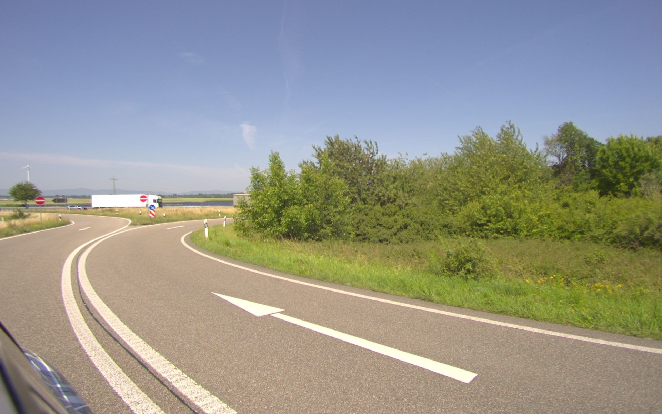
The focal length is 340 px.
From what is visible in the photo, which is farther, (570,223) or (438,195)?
(438,195)

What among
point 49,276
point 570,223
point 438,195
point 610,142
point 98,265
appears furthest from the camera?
point 610,142

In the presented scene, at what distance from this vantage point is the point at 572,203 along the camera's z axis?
2238 centimetres

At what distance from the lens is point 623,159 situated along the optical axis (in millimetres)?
45328

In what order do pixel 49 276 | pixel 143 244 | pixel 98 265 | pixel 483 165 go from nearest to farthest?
pixel 49 276, pixel 98 265, pixel 143 244, pixel 483 165

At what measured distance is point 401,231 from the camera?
22.5 meters

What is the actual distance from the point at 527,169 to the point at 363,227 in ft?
49.6

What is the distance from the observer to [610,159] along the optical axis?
45832mm

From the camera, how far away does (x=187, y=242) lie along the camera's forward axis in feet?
59.5

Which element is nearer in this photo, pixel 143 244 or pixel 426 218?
pixel 143 244

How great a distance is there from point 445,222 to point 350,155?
31.5ft

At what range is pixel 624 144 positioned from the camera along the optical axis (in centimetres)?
4508

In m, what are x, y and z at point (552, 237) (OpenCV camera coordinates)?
(12.83, 1.75, 19.44)

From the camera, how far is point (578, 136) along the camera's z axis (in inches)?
2347

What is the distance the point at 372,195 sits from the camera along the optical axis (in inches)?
1086

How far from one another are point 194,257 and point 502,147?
81.7ft

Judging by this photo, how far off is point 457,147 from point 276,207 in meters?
21.8

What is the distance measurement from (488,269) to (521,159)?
22.7 m

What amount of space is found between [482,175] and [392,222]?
8465 mm

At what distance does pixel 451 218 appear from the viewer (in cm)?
2399

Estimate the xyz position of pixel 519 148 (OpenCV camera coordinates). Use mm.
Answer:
(14927, -4301, 26570)

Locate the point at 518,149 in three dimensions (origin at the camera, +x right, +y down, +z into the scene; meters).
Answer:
(14.85, -4.21, 26.54)

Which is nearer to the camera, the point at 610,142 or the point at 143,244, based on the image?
the point at 143,244
